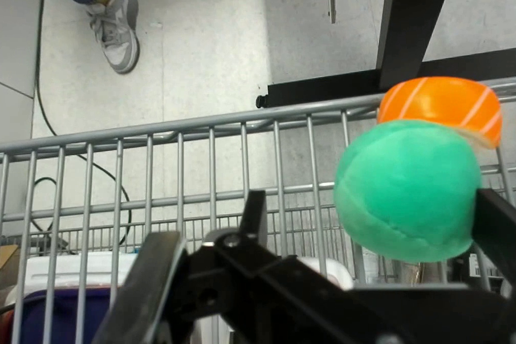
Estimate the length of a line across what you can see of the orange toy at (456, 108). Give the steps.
Real size ≈ 5.8 cm
Endpoints: (386, 93), (502, 119)
Size in the image = √((502 − 386)² + (119 − 93)²) = 119 px
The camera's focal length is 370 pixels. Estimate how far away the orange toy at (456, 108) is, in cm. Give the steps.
Distance from the camera = focal length × real size ÷ size in the image = 370 × 5.8 ÷ 119 = 18.0 cm
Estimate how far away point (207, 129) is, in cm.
22.6
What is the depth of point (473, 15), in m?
0.985
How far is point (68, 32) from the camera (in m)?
1.173
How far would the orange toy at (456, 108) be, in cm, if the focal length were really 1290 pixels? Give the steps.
Distance from the camera = focal length × real size ÷ size in the image = 1290 × 5.8 ÷ 119 = 62.9 cm
